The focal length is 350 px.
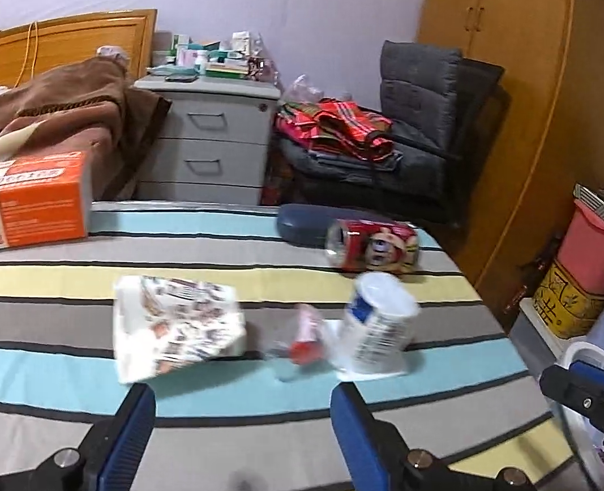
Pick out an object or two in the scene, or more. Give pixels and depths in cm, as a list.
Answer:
- striped tablecloth (20,295): 20.9 cm
- crushed red can (374,244): 31.9 cm
- crumpled printed wrapper (176,326): 21.0 cm
- tipped white cup (380,323): 21.2 cm
- orange box (31,207): 24.4 cm
- dark blue case (300,224): 35.4 cm

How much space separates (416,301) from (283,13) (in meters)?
1.277

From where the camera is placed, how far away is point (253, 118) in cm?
91.0

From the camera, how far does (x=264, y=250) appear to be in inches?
13.29

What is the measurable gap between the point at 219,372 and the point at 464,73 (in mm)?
990

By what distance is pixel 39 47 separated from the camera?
0.881 m

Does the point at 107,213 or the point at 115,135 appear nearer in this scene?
the point at 107,213

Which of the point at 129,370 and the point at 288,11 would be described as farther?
the point at 288,11

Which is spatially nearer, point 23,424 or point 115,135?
point 23,424

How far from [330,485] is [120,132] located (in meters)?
0.844

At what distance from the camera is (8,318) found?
187mm

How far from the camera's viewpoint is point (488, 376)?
10.28 inches

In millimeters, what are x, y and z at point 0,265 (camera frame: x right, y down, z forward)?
(-272, 7, 230)

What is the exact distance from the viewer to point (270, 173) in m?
1.073

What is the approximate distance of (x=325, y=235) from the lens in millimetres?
359

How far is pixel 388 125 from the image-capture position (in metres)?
0.947

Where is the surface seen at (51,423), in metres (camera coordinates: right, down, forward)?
(-0.139, 0.097, 0.139)

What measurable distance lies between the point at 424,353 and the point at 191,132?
83.1 centimetres
